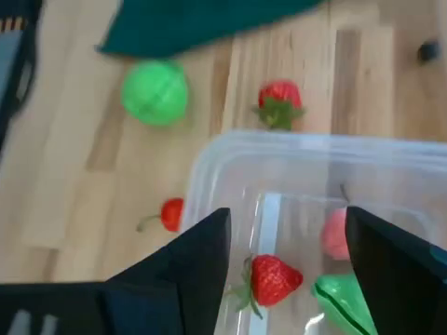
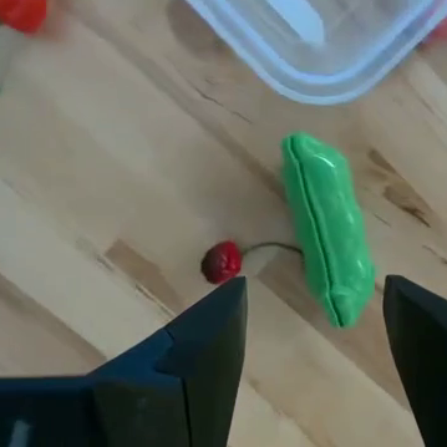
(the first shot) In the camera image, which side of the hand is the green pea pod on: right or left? right
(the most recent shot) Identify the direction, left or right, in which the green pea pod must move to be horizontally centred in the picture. left
